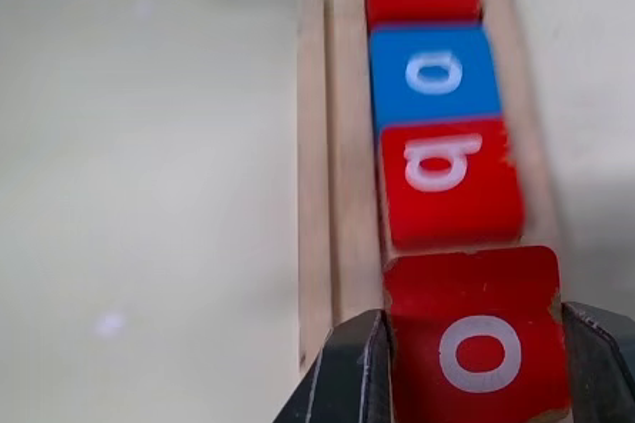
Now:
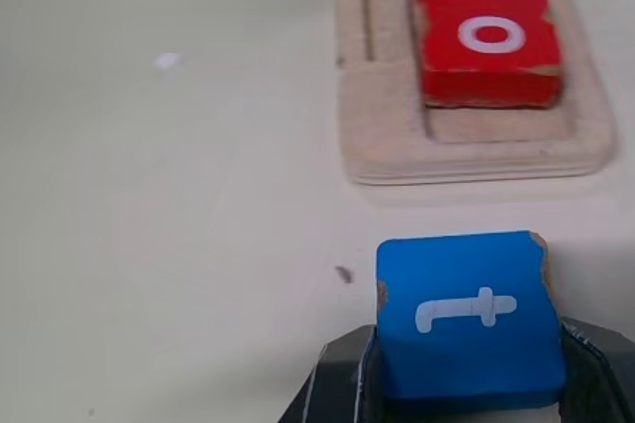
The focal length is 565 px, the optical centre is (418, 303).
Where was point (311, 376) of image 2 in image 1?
on the gripper
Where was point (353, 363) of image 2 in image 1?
on the gripper
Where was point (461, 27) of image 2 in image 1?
[439, 350]
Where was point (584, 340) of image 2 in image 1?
on the gripper
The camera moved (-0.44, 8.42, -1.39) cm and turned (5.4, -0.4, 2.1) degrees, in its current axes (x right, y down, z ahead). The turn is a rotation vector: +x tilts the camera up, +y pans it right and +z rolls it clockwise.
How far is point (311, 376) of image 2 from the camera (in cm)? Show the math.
In image 1: it moves with the camera, so can't triangulate
Depth by eye ≈ 7.5 cm
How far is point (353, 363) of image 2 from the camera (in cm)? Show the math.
In image 1: it moves with the camera, so can't triangulate
Depth by eye ≈ 7.8 cm
